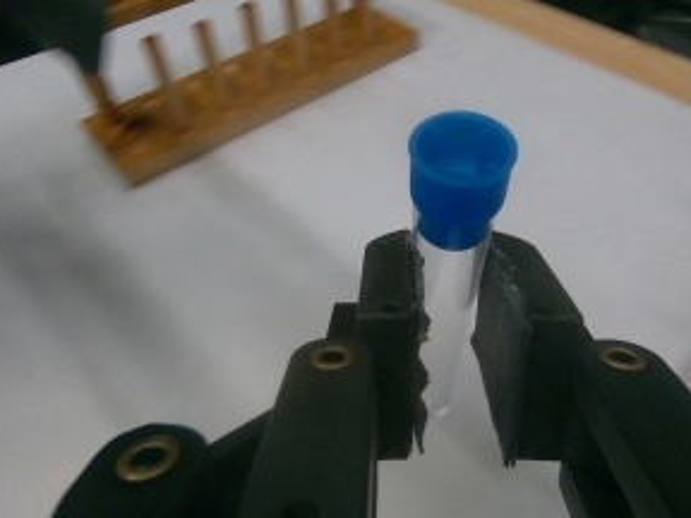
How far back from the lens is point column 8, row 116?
38.5 cm
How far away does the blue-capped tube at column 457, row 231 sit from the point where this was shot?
6.9 cm
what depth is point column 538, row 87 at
36.1 cm
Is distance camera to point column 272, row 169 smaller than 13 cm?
No
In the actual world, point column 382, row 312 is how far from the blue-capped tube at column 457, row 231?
1.6 cm
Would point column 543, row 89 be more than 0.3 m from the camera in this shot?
Yes
